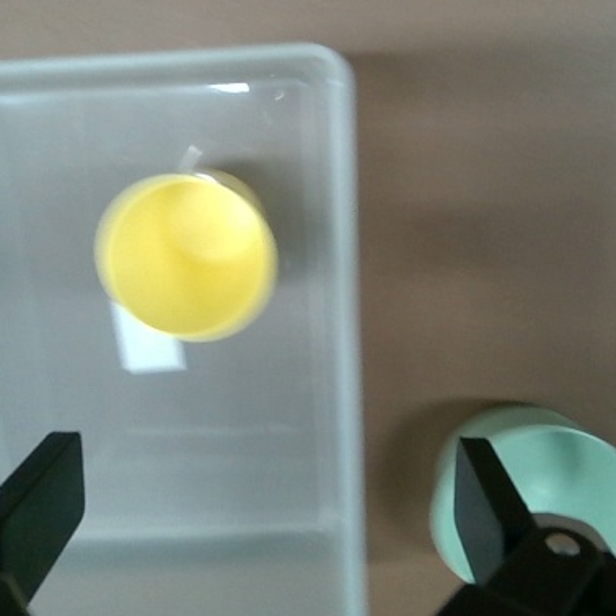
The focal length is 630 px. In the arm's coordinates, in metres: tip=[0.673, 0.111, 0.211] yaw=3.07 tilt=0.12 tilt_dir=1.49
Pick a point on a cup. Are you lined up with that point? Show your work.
Cup: at (184, 242)
Where the gripper would land: (294, 263)
Offset right in the image ~ -0.062 m
Offset up in the image ~ 0.016 m
Image right, in the arm's axes = (cos(yaw), sin(yaw)) = (cos(3.07), sin(3.07)) = (-0.997, 0.072)
Image up, in the arm's axes = (-sin(yaw), cos(yaw)) = (-0.072, -0.997)
Move = offset right * image right + offset up * image up = -0.062 * (-0.997, 0.072) + 0.016 * (-0.072, -0.997) = (0.061, -0.020) m
New position = tip + move = (0.673, 0.111) + (0.061, -0.020) = (0.734, 0.091) m
Length of the move = sqrt(0.061**2 + (-0.020)**2) = 0.064 m
Lined up (within 0.02 m)? 0.064 >= 0.02, so no
